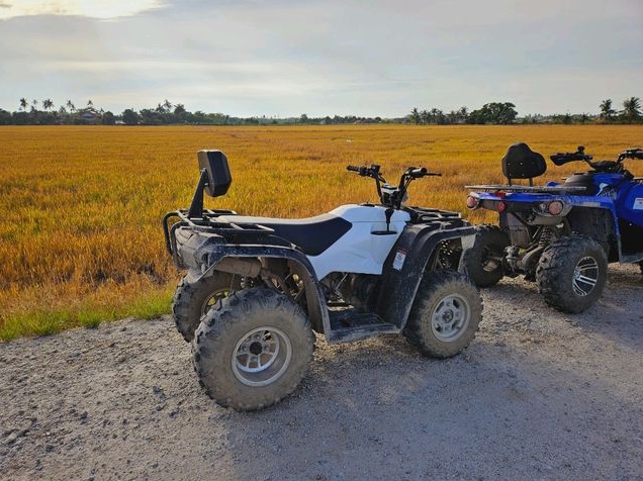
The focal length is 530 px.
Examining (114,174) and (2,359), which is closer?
(2,359)

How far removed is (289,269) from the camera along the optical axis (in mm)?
3918

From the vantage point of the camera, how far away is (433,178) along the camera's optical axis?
1666 centimetres

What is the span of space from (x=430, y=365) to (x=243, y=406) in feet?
4.97

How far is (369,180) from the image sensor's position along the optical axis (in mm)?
15619

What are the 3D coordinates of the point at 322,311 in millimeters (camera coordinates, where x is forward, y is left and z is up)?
(3537, -3, -471)

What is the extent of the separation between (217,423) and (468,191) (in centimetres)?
1172

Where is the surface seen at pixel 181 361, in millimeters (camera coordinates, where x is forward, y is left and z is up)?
(4007, 1049, -905)

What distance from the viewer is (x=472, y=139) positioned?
143 feet

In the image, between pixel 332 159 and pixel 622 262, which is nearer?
pixel 622 262

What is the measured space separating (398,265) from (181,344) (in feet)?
6.10

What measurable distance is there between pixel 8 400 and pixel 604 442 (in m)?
3.65

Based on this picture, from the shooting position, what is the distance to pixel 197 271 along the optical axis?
335 centimetres

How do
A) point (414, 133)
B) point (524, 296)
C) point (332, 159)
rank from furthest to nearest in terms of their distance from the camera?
point (414, 133)
point (332, 159)
point (524, 296)

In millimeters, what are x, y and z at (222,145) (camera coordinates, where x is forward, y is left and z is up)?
(40163, 7398, 7173)

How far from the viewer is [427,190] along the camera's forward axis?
1370 cm

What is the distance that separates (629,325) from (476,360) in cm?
181

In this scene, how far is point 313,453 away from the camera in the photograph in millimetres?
2936

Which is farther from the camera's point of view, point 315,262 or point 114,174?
point 114,174

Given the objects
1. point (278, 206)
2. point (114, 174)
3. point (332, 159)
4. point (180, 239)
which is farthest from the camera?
point (332, 159)

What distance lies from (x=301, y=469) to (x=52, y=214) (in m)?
10.1

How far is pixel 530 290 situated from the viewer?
6.03 metres

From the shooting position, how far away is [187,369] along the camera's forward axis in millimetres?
3882
